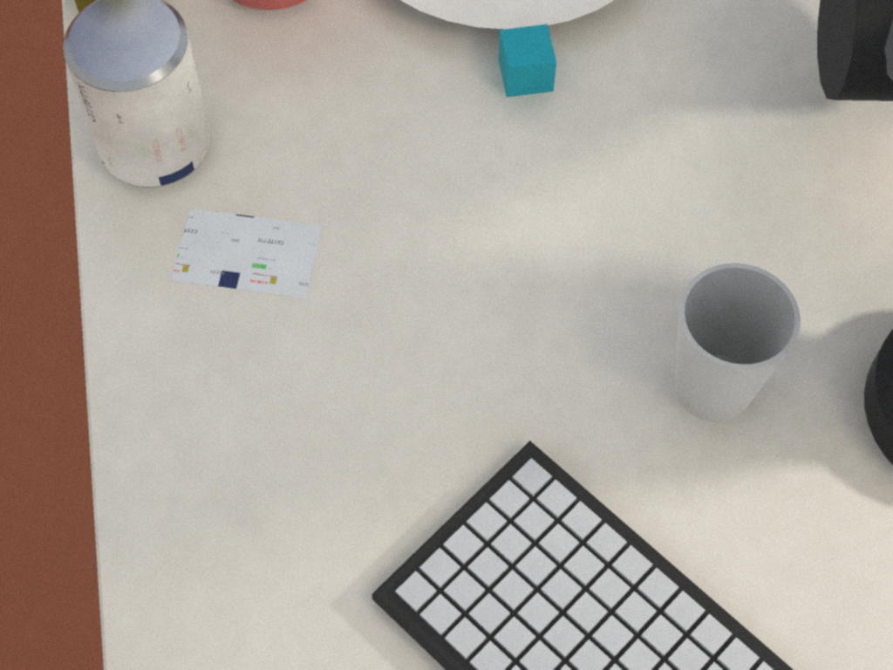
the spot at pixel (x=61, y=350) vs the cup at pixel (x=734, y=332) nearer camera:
the cup at pixel (x=734, y=332)
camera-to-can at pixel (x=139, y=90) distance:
88.6 cm
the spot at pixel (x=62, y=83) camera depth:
196.2 cm
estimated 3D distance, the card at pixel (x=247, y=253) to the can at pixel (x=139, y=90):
12.7 cm
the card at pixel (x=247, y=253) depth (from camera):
95.5 cm
